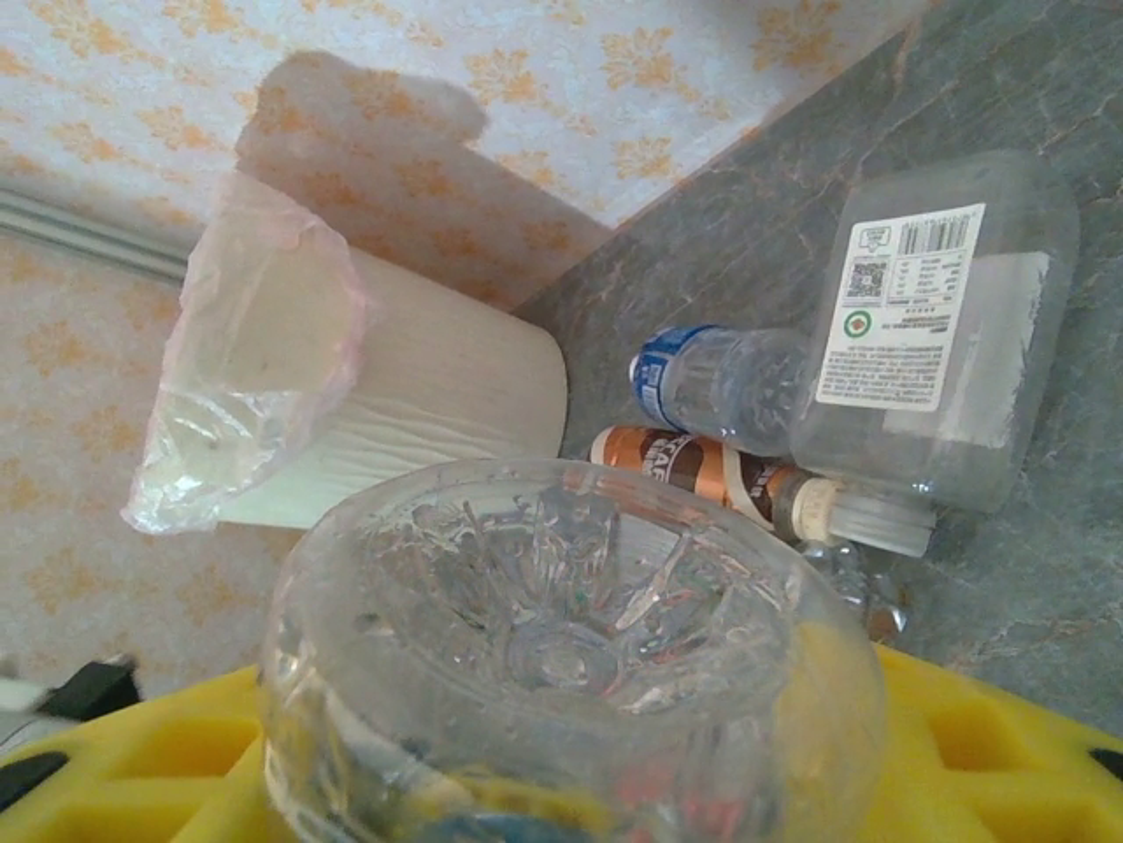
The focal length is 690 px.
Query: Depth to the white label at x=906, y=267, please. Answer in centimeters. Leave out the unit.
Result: 28.9
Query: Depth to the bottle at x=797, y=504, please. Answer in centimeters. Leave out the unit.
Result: 32.9
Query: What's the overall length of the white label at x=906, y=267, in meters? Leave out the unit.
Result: 0.084
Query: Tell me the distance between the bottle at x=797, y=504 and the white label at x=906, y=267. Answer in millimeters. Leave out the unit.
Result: 118
